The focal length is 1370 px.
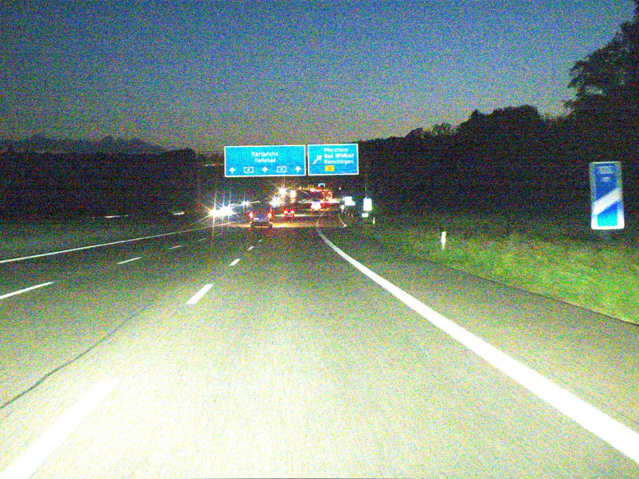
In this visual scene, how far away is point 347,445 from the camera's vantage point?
905 centimetres

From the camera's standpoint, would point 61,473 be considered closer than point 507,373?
Yes

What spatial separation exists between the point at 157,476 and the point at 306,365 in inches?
243

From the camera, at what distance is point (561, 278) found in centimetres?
2881

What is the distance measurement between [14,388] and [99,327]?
640cm

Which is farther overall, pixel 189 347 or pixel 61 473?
pixel 189 347

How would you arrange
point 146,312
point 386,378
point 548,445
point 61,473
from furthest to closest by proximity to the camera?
1. point 146,312
2. point 386,378
3. point 548,445
4. point 61,473

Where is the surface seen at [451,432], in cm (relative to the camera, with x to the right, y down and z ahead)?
(94, 136, 978)

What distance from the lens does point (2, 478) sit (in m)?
7.76

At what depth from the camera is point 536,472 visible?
8234 millimetres

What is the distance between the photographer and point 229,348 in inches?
621

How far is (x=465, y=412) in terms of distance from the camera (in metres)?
10.8

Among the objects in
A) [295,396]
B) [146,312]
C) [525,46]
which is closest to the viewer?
[295,396]

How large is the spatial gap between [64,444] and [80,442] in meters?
0.14

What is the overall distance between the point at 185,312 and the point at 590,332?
20.6 ft

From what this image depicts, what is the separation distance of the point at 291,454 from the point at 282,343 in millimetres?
7532

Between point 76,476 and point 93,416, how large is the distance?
2333mm

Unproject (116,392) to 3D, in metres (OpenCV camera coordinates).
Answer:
(-1.73, 1.30, 11.66)

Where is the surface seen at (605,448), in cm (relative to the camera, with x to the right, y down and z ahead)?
(190, 138, 913)

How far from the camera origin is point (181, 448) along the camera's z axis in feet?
29.7

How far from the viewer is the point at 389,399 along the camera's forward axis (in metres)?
11.4

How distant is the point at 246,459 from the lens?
8.65 metres

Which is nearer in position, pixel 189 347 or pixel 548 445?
pixel 548 445
